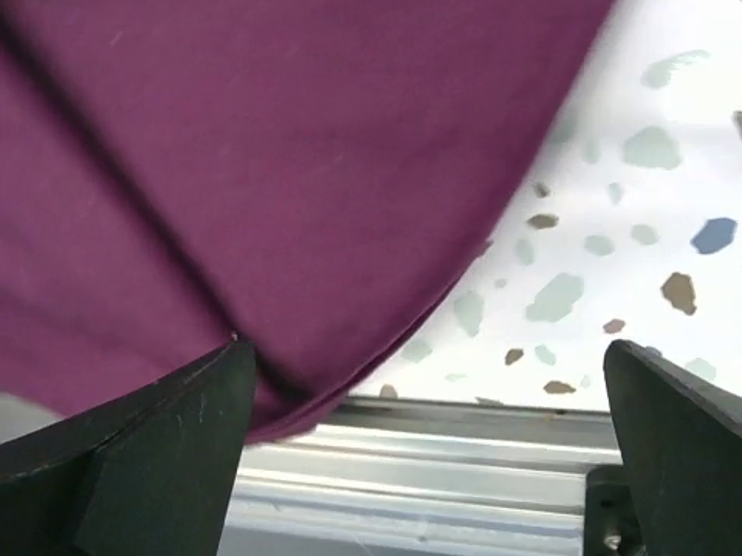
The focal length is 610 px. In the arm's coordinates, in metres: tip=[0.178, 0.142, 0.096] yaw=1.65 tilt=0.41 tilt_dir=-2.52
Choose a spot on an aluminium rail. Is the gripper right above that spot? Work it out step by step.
Aluminium rail: at (439, 497)
Where the gripper would land: (483, 216)
Gap right in the image ≈ -0.018 m
Gap up in the image ≈ -0.163 m
Image right, in the arm's axes = (cos(yaw), sin(yaw)) = (cos(1.65), sin(1.65)) = (-0.079, 0.997)
Image up, in the arm's axes = (-sin(yaw), cos(yaw)) = (-0.997, -0.079)
Move = gap right · image right + gap up · image up = -0.018 · (-0.079, 0.997) + (-0.163) · (-0.997, -0.079) = (0.164, -0.005) m
Target = tip + move = (0.178, 0.142) + (0.164, -0.005) = (0.342, 0.137) m
Length of the move = √(0.164² + (-0.005)²) = 0.164 m
Lined up (within 0.02 m)? 0.164 ≥ 0.02, so no
